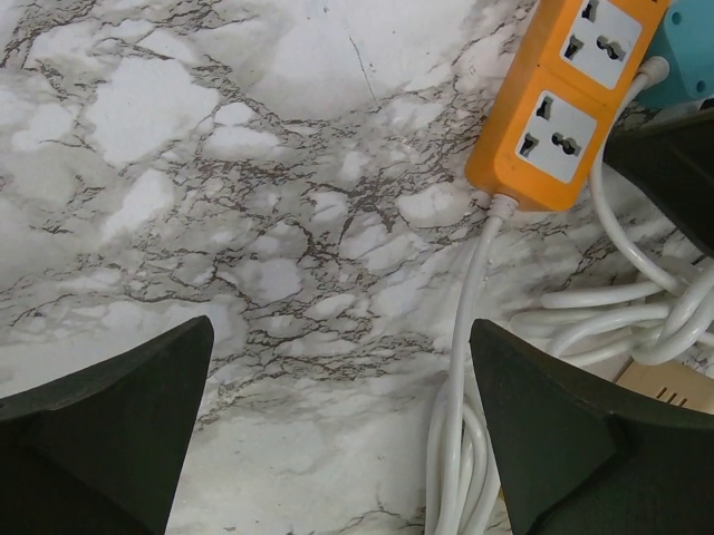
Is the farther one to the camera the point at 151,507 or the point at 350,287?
the point at 350,287

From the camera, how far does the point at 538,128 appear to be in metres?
0.205

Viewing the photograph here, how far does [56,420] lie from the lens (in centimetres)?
7.3

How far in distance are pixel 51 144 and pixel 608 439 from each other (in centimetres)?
23.1

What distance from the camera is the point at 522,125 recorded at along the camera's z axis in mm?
203

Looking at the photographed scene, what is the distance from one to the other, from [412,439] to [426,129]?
0.565 ft

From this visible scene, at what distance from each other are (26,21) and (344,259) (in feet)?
0.562

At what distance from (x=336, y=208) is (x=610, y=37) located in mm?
154

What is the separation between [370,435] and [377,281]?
8.8 cm

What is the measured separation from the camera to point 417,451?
0.253m

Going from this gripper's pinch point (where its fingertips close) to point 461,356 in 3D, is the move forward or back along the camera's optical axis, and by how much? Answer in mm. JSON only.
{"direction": "forward", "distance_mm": 59}

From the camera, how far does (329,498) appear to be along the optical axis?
0.246 metres

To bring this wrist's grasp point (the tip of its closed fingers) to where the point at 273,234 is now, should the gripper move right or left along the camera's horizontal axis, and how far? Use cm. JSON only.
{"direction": "left", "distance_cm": 3.6}

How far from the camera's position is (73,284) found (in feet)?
0.663

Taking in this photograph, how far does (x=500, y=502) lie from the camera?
271mm

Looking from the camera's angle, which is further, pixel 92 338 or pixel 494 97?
pixel 494 97

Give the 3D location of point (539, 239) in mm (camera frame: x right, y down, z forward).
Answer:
(102, -19, 249)

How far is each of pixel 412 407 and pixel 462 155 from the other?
0.142 metres

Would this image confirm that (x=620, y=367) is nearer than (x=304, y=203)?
No

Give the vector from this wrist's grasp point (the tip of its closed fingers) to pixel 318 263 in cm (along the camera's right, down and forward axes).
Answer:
(-1.5, -2.4, 7.5)

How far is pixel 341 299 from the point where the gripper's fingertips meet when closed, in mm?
81

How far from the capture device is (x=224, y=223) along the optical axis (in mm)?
212

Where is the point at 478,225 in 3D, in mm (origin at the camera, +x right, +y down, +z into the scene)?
(64, -26, 240)

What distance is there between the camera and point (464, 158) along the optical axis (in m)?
0.232

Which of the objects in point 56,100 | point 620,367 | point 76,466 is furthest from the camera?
point 620,367

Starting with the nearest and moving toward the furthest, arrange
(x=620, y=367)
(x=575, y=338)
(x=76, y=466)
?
(x=76, y=466)
(x=575, y=338)
(x=620, y=367)

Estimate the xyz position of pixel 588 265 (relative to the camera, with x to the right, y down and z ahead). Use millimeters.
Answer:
(135, -4, 258)
